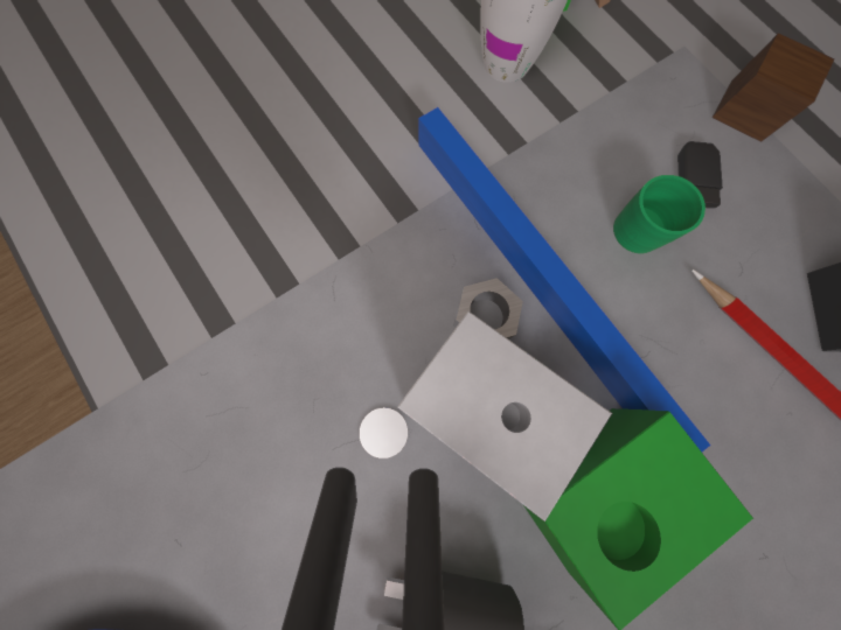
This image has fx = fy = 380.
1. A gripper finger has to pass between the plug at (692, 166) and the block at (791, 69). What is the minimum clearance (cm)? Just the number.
2.5
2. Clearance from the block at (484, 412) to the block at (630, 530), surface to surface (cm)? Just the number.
0.6
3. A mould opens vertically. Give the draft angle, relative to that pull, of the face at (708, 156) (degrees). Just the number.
90
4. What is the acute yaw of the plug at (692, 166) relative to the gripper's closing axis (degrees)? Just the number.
85
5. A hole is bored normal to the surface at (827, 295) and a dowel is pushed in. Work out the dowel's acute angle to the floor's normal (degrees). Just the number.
90
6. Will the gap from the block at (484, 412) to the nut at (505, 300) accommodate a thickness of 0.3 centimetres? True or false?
true
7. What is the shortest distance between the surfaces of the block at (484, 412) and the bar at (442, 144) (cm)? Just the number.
3.5
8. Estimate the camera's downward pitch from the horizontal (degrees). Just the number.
77
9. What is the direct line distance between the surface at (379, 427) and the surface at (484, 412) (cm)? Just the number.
8.5
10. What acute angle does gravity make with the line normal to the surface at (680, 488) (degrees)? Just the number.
0
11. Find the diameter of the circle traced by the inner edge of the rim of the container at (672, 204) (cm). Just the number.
3.0
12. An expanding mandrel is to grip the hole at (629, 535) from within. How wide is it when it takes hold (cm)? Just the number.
2.5
